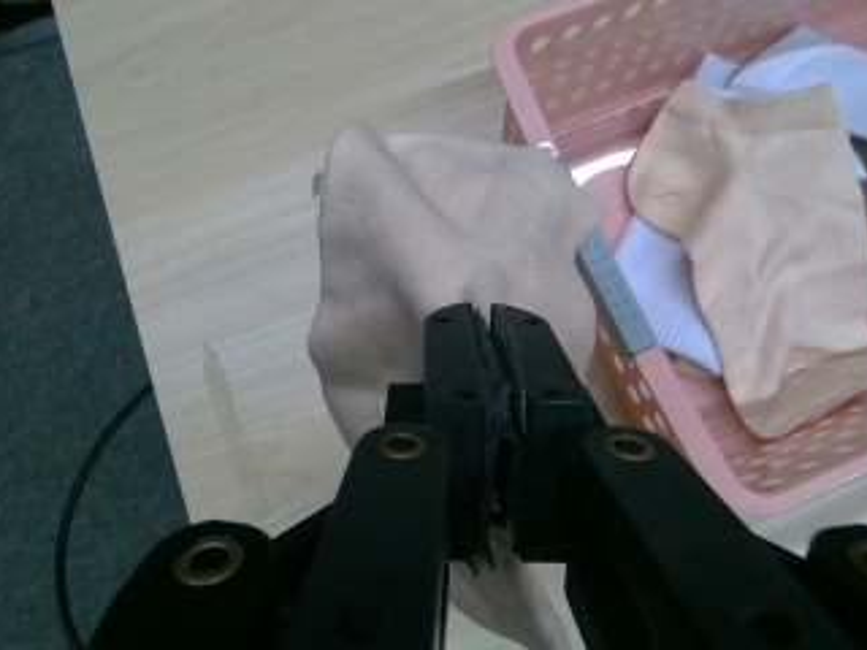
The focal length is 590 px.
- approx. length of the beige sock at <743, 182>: 162 mm
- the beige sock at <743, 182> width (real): 80 mm
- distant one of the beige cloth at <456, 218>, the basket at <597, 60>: the basket
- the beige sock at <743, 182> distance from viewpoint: 272 mm
